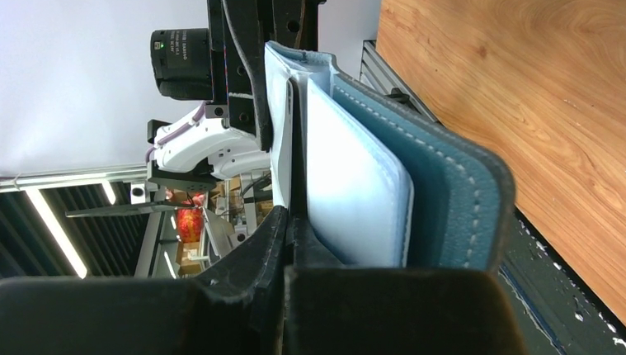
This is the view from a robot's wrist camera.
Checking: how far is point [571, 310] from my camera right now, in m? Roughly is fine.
0.31
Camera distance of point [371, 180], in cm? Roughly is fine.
8
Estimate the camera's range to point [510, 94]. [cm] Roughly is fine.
36
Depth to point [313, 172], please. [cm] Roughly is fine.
12
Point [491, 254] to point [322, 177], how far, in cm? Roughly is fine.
6
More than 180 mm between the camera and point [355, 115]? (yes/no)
no
